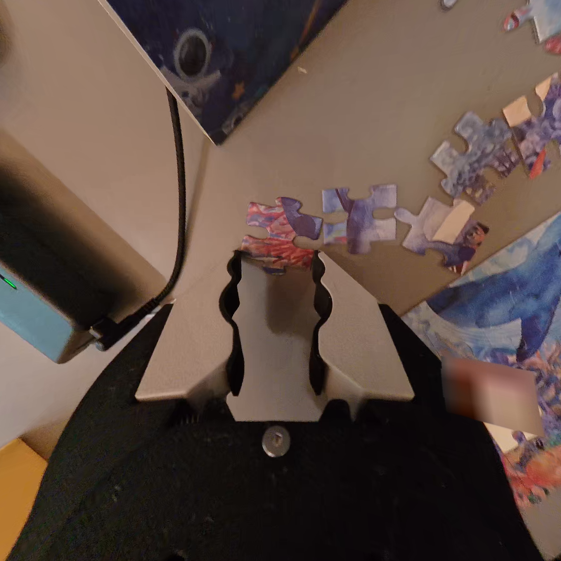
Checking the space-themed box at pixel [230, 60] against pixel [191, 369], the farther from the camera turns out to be the space-themed box at pixel [230, 60].
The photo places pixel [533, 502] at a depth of twenty centimetres.
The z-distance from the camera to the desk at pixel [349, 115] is fourteen centimetres.
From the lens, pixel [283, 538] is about four centimetres away.
